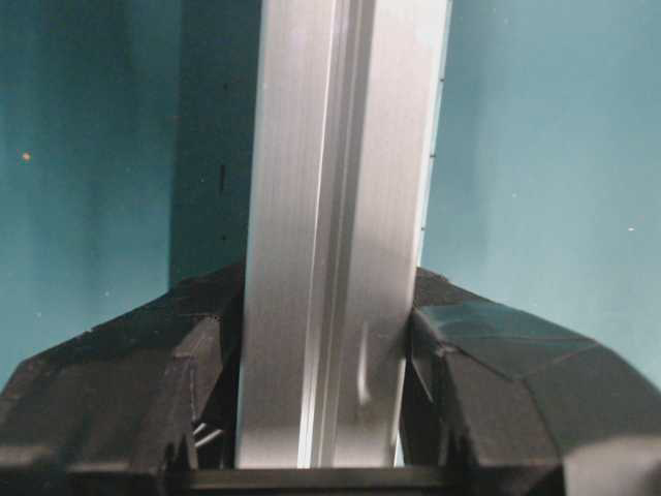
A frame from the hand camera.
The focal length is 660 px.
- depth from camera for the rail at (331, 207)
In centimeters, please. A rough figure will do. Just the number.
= 11
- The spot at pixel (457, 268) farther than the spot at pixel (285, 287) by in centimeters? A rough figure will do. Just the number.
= 5
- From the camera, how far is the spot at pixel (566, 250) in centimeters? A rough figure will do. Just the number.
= 16
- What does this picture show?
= A long, silvery metal bar with a groove along it lies on a teal surface between two dark gripper fingers.
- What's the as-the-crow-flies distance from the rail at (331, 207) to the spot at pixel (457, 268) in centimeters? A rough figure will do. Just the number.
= 6
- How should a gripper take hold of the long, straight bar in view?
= Close the fingers evenly on its two long sides, keeping them square to the bar so it doesn't twist.
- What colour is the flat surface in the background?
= Teal, or blue-green
